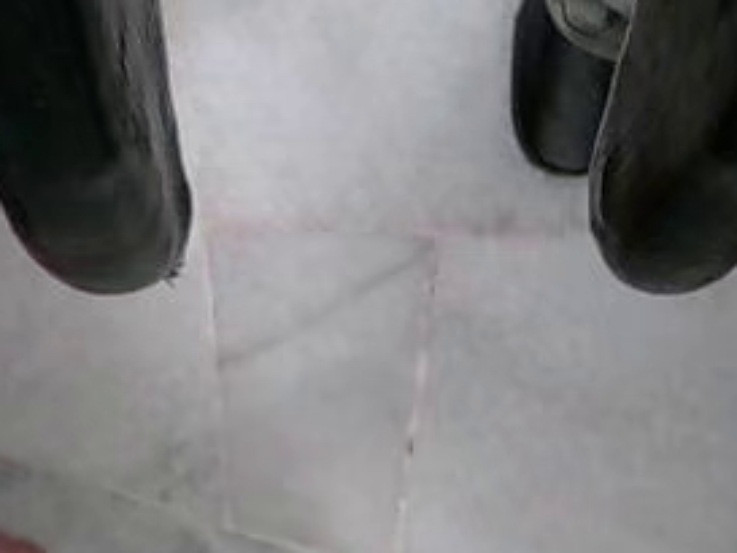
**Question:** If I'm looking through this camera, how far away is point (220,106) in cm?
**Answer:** It's roughly 65.6 cm from the lens.

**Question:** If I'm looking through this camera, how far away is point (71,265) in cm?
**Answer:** It's roughly 9.2 cm from the lens.

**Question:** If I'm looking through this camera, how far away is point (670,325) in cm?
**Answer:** It's roughly 63.9 cm from the lens.

